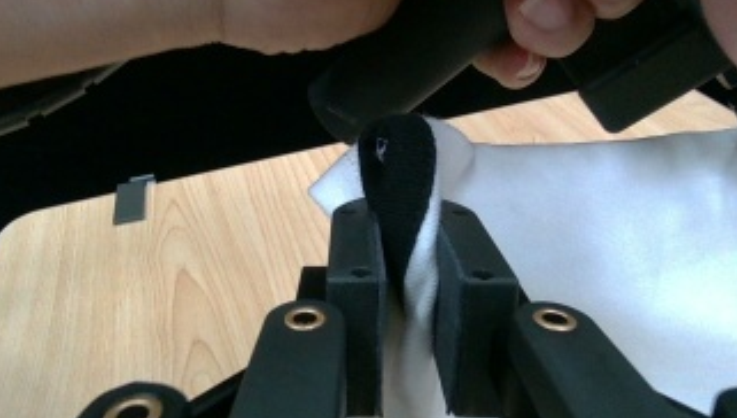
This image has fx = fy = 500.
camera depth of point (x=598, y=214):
15 cm
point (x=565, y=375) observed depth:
7 cm
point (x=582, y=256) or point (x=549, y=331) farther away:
Point (x=582, y=256)
